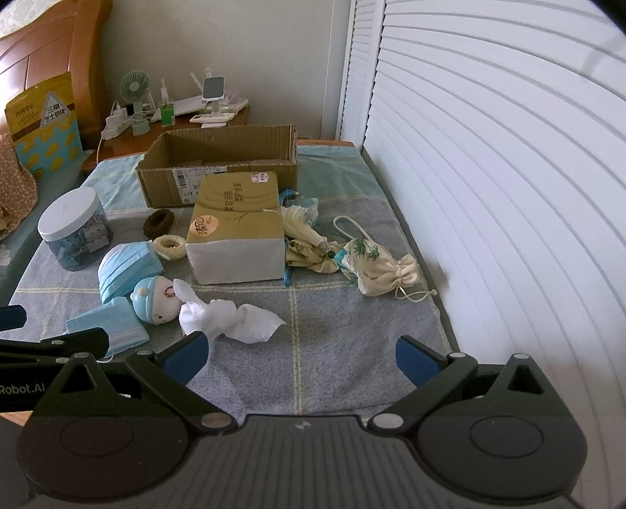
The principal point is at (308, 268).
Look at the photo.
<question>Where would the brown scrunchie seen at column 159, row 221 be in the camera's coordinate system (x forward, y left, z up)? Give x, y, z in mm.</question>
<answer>(359, 195, 65)</answer>
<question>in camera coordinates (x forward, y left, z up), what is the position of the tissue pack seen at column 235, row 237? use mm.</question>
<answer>(263, 62, 29)</answer>
